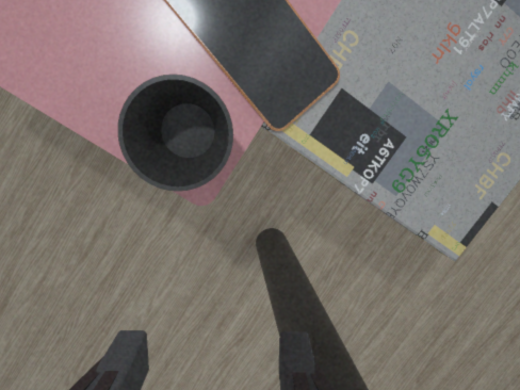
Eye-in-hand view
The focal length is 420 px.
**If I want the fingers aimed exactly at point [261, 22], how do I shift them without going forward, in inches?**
0.7 right / 5.1 up

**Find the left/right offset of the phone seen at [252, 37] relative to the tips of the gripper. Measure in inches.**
0.4 right

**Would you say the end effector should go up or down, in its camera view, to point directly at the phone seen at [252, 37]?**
up

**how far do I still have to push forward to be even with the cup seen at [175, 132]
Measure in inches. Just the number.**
10.2

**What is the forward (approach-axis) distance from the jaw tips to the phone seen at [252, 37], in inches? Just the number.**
10.3

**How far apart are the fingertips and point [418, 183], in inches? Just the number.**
12.7

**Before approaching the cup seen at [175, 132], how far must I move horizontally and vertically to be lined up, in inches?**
2.2 left / 1.7 up

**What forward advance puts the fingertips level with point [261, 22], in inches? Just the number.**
10.4

